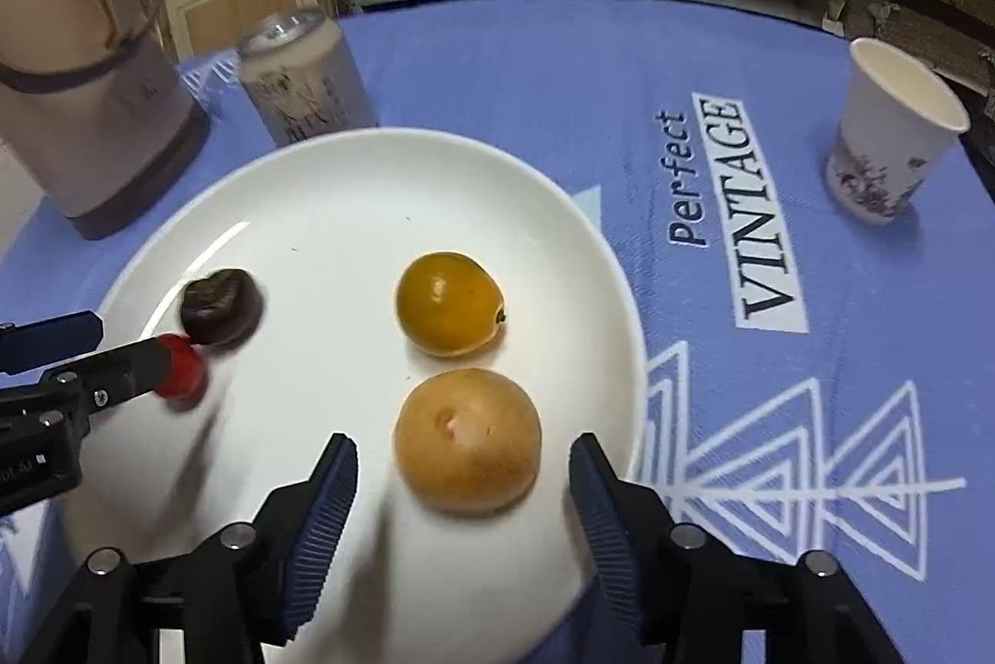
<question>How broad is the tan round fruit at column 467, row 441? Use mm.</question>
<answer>44 mm</answer>
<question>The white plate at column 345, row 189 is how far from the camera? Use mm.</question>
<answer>229 mm</answer>
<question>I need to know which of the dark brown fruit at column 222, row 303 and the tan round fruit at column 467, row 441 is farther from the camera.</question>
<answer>the dark brown fruit</answer>
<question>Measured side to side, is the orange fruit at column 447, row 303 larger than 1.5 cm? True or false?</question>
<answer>true</answer>
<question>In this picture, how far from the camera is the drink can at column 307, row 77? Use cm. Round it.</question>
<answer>21 cm</answer>
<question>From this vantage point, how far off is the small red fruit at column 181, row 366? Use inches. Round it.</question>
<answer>7 in</answer>
